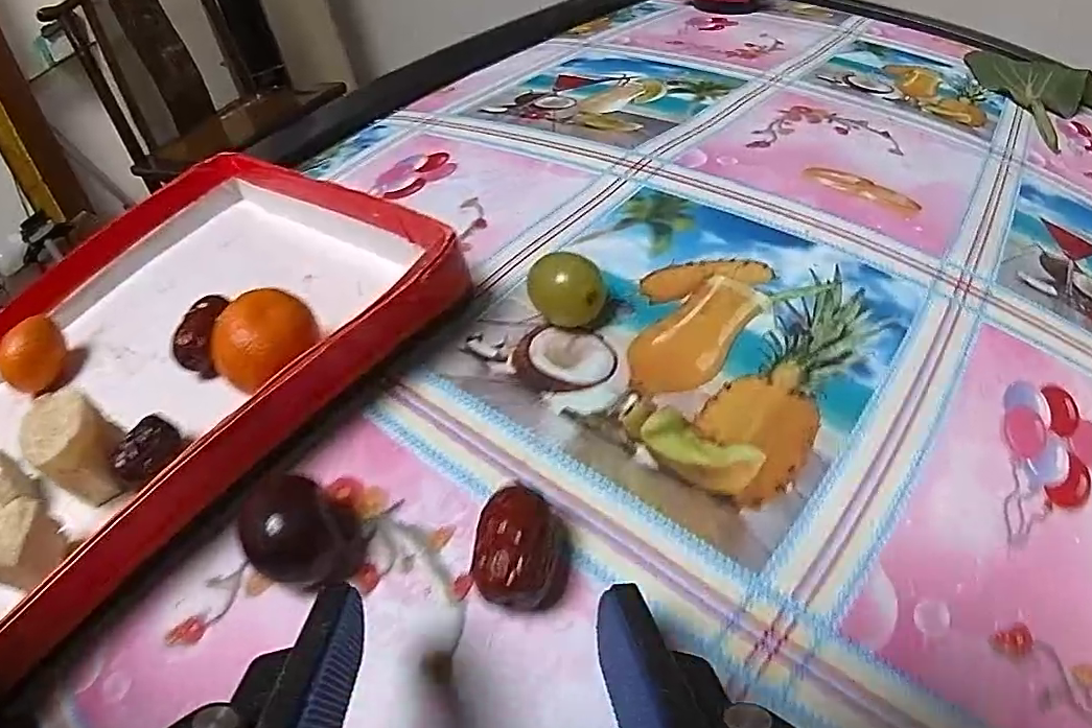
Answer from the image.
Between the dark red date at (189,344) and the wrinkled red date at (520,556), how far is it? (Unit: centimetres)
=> Roughly 14.5 centimetres.
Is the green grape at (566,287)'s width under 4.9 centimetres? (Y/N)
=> Y.
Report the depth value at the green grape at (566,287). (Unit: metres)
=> Roughly 0.192 metres.
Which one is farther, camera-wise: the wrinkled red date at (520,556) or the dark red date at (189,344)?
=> The dark red date.
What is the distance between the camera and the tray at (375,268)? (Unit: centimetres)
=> Roughly 24.3 centimetres.
